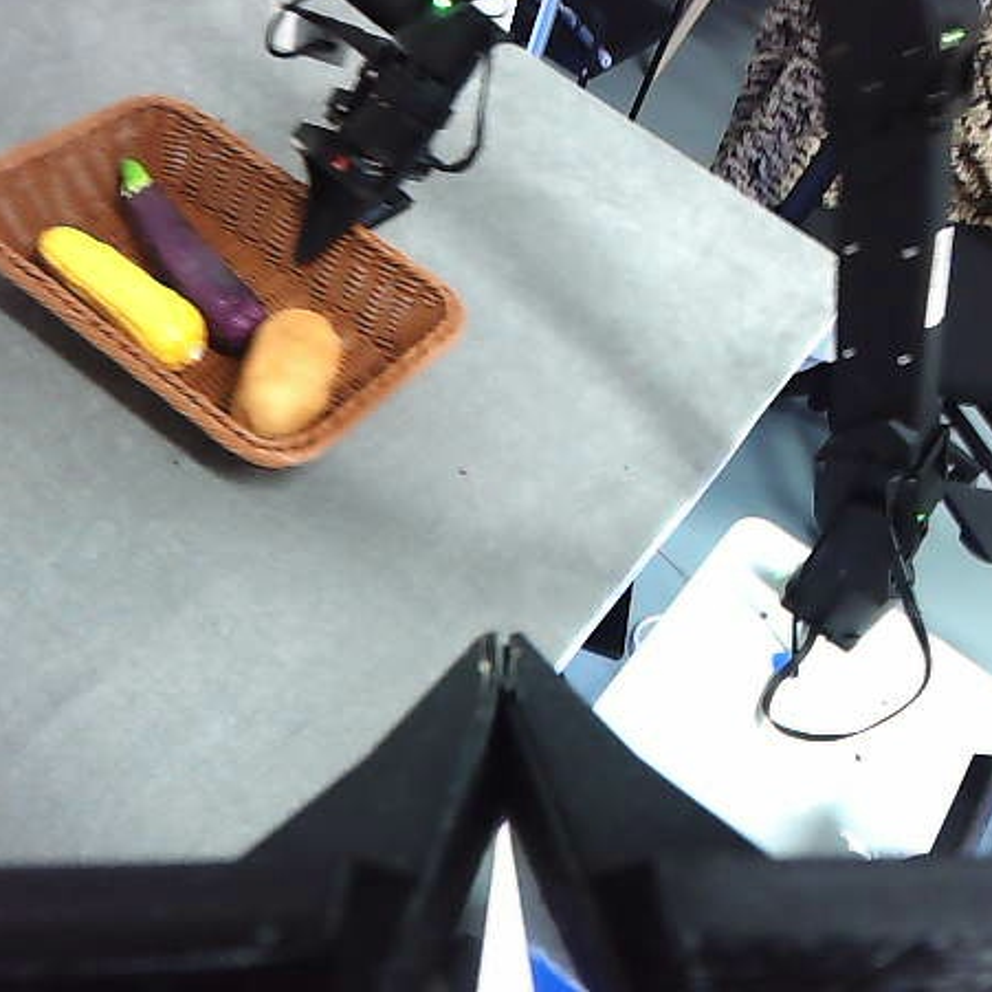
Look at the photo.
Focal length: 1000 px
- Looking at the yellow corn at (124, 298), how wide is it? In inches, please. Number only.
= 1.5
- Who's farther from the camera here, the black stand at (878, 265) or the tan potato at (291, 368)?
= tan potato
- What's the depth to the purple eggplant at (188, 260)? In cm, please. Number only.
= 64.6
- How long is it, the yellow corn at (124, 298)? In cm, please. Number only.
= 11.7
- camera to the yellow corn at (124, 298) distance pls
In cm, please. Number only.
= 59.1
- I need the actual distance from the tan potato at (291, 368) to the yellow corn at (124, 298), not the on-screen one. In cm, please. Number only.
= 10.4
